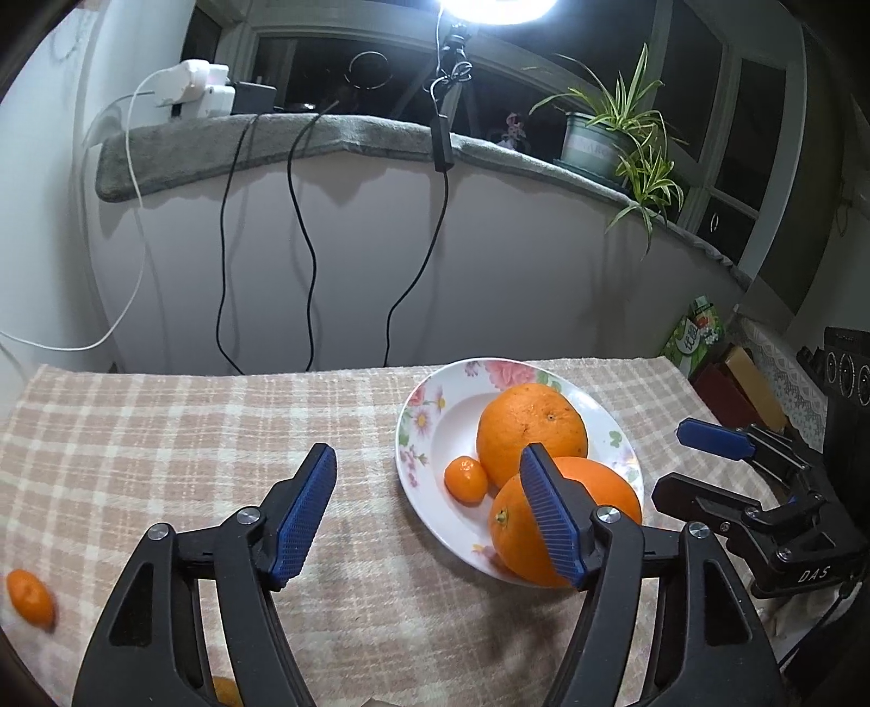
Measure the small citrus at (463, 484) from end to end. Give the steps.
Physical size ≈ 2.5 cm
Edges: (451, 496), (482, 466)
Apparent size = √((482 − 451)² + (496 − 466)²) = 43 px
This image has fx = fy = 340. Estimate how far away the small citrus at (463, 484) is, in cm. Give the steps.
Depth = focal length × physical size / apparent size = 340 × 2.5 / 43 = 19.8 cm
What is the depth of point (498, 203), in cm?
39.0
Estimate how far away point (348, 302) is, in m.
0.429
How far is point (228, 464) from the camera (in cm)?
17.5
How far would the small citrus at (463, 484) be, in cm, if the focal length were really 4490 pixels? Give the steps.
Depth = focal length × physical size / apparent size = 4490 × 2.5 / 43 = 261.0 cm
